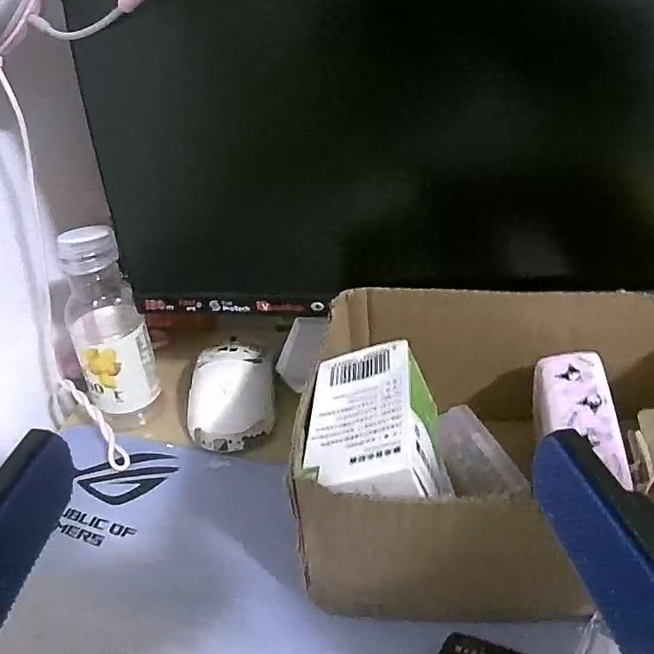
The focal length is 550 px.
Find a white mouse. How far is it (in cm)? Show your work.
Location: (229, 397)
Edges: (187, 396), (274, 396)
Apparent span = 274 - 187 = 87 px
True span ~ 6.0 cm
Distance from the camera = focal length * true span / apparent span = 550 * 6.0 / 87 = 37.9 cm
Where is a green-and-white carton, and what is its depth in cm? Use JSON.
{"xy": [370, 415], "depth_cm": 21.8}
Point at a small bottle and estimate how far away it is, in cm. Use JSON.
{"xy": [107, 344], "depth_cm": 35.1}
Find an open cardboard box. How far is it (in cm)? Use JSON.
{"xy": [427, 548], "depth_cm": 19.1}
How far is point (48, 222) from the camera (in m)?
0.43
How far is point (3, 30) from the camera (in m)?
0.27
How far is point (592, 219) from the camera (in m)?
0.28
